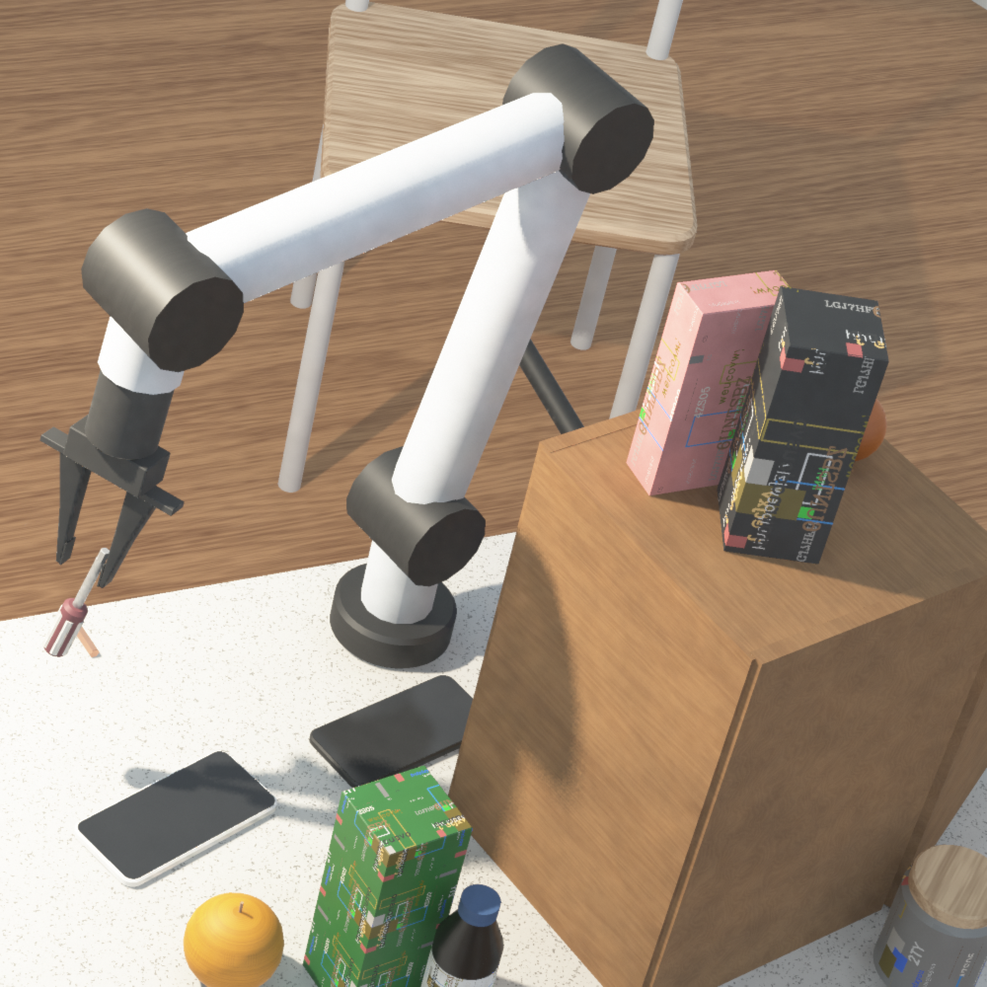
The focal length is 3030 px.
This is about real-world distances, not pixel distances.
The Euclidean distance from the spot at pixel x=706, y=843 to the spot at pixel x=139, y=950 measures 44 cm.
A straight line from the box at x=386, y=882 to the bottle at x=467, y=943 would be 8 cm long.
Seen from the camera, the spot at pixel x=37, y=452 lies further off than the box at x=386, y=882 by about 149 cm.
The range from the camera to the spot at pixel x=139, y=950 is 231 cm.
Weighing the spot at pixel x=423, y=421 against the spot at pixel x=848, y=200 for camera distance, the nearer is the spot at pixel x=423, y=421.
